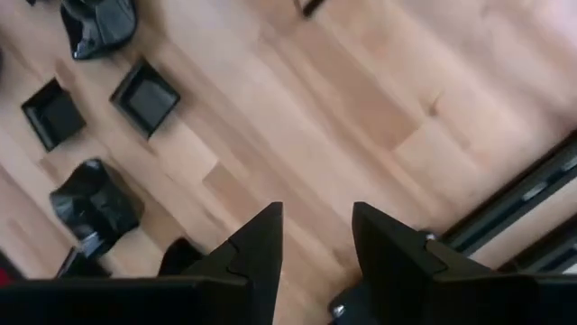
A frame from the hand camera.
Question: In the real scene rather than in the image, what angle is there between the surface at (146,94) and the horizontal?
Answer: 6 degrees

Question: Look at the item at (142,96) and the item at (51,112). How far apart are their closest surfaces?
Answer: 0.05m

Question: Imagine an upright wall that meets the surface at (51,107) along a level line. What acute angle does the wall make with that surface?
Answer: 86 degrees

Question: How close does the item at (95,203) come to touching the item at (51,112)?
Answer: 0.04m

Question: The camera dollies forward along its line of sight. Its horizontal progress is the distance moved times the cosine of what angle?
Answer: 76 degrees

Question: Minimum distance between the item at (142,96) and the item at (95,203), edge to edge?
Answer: 0.05m

